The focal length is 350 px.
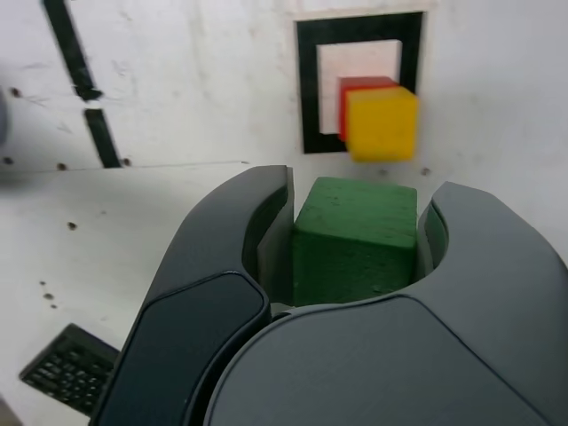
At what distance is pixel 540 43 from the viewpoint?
10.15 inches

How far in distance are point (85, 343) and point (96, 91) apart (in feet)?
1.01

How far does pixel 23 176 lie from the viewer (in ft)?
1.11

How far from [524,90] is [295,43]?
0.19m

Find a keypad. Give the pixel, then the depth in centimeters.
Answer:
(72, 367), 44.2 centimeters

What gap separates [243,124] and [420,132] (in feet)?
0.50

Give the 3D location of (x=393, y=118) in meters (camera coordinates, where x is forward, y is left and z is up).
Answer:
(0.213, -0.069, 0.059)

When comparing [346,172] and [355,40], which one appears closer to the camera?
[355,40]

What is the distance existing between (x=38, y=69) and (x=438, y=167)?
0.35 m

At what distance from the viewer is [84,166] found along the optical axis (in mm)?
329

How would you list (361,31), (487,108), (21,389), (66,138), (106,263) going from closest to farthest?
(361,31) < (487,108) < (66,138) < (106,263) < (21,389)

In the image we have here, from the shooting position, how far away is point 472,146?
0.30m

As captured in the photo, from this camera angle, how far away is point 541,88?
0.27 m

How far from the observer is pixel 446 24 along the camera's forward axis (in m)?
0.26

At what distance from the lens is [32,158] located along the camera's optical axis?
32.8cm

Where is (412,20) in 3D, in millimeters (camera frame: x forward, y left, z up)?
(256, -98, 144)

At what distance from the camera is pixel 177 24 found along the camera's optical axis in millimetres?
265

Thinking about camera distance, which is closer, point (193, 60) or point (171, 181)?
point (193, 60)
